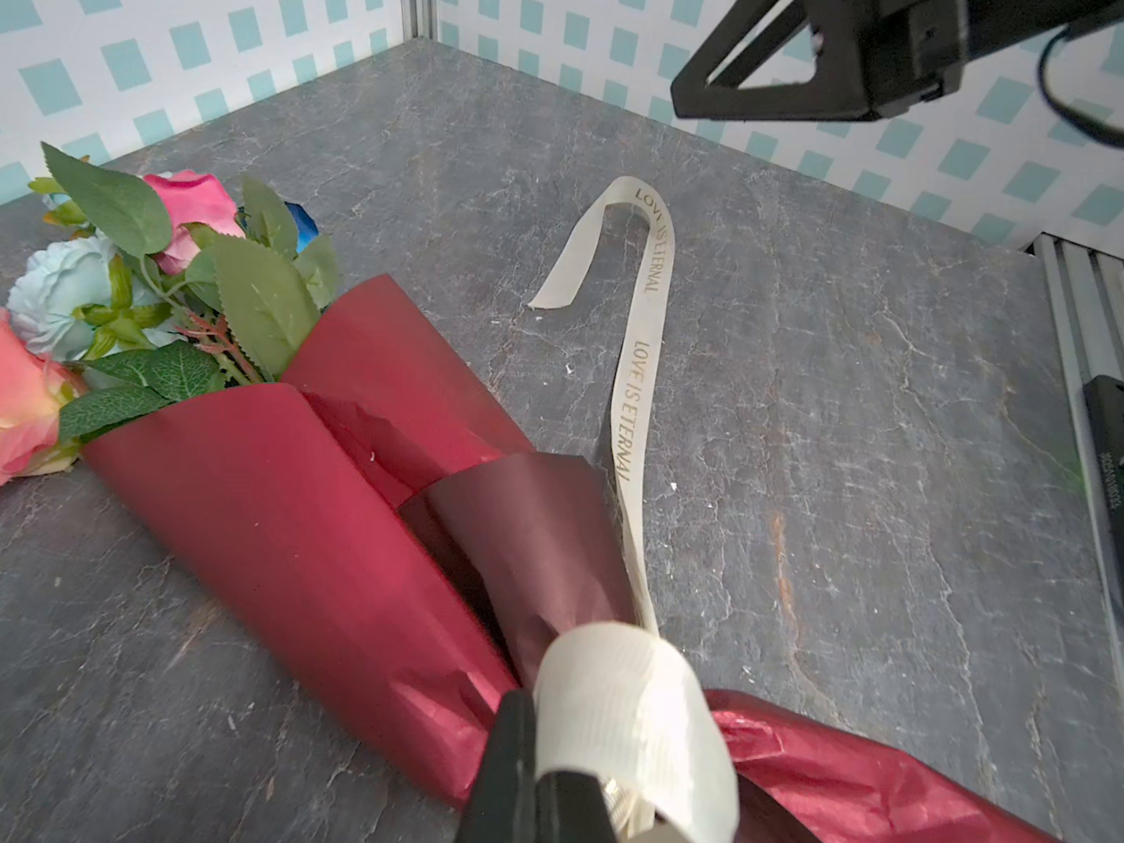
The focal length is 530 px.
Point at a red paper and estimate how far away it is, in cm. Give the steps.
Position in the image: (231, 472)
Edge pixels: (259, 639), (392, 509)
Span in the image = sqrt((392 - 259)**2 + (639 - 509)**2) = 186 px
Actual span ~ 6.6 cm
Depth = focal length * actual span / span in the image = 530 * 6.6 / 186 = 18.8 cm
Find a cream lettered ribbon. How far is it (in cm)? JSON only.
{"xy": [629, 191], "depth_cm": 45.8}
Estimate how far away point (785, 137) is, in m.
0.569
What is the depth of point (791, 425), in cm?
32.4
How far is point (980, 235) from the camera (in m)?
0.536
